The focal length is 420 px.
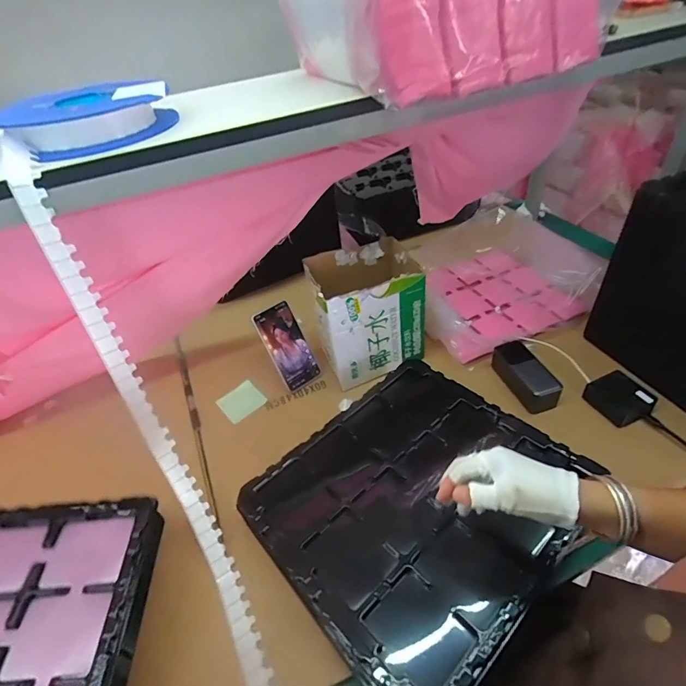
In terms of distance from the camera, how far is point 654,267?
27.88 inches

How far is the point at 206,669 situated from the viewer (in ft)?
2.06

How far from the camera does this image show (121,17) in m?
1.11

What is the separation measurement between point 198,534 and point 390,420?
0.32 m

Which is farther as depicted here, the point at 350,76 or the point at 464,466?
the point at 350,76

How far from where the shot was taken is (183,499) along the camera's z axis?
0.58m

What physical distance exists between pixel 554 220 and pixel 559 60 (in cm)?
71.9

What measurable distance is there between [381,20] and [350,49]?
0.07 meters

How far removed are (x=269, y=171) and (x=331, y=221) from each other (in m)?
0.47

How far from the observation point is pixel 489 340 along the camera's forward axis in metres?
0.82

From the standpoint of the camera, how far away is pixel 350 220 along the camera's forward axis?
3.826ft

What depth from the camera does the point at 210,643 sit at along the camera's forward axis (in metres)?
0.65

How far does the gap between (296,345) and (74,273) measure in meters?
0.40

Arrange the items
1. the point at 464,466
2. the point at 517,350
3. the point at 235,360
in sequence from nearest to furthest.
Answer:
the point at 464,466 < the point at 517,350 < the point at 235,360

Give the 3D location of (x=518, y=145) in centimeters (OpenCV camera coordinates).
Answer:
(41.4, -46.4, 98.2)

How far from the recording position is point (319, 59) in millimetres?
590

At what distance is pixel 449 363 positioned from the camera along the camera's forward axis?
84.2cm

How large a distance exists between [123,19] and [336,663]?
4.942 ft

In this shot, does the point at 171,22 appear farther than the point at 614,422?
Yes

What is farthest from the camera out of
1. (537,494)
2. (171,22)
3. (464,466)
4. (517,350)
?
(171,22)

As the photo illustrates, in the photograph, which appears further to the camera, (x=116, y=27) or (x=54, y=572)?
(x=116, y=27)

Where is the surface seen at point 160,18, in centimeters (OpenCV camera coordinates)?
(-47.0, -83.5, 107.2)

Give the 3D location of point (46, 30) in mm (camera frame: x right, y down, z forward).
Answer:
(-876, -923, 1233)
